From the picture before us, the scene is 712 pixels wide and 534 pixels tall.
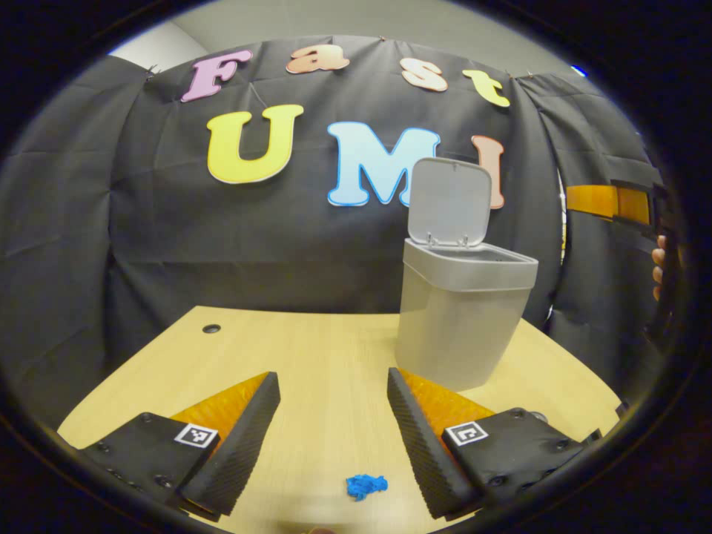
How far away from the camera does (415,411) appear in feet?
0.29

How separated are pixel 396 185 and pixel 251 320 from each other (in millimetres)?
700

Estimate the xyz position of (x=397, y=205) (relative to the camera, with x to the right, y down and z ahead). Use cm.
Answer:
(14.0, -23.3, 75.9)

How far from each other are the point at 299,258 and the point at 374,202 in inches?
12.83

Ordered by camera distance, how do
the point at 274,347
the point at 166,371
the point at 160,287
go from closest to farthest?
the point at 166,371
the point at 274,347
the point at 160,287

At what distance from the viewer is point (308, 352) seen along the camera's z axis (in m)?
0.56

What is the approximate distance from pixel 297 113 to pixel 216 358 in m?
0.91

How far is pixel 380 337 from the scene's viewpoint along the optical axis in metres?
0.66

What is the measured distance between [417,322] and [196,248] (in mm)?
788

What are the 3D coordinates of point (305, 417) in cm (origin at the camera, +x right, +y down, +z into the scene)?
(-8.3, 30.5, 33.8)

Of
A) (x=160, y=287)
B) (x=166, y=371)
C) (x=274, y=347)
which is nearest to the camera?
(x=166, y=371)

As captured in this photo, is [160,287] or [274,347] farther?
[160,287]

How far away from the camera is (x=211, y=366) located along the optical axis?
1.435 feet

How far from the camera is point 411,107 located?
69.0cm

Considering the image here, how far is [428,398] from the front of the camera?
0.339 ft

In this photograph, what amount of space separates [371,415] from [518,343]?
0.54 m

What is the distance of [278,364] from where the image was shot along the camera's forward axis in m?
0.49

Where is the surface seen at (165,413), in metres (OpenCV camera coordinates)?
(-0.349, 0.314, 0.250)

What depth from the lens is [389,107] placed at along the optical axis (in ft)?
2.22

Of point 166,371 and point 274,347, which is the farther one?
point 274,347

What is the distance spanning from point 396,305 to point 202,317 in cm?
69.7

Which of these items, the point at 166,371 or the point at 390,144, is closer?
the point at 166,371

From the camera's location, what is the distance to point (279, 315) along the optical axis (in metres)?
0.76
